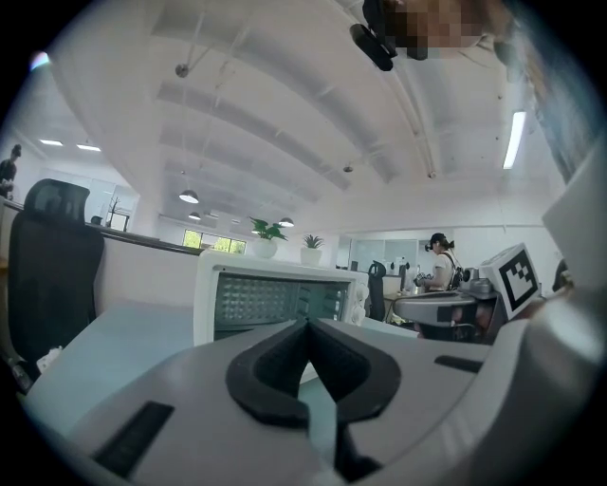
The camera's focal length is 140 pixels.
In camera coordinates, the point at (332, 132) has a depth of 2.40 m.
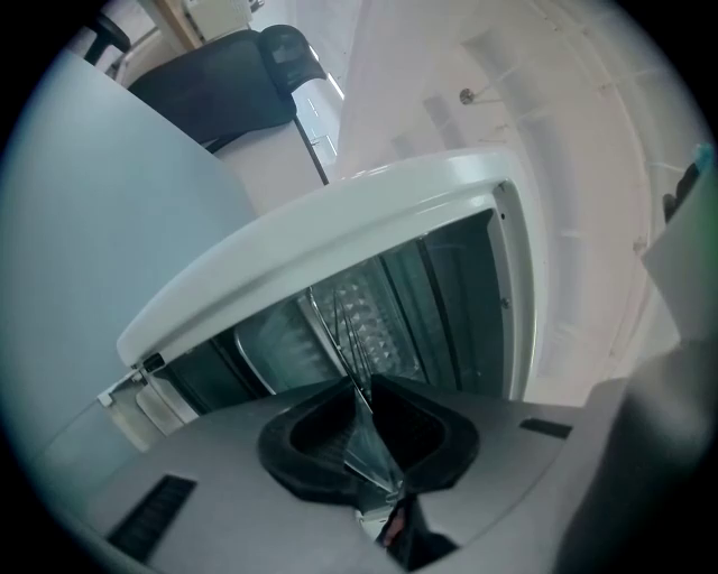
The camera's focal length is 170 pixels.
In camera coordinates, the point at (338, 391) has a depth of 0.08 m.
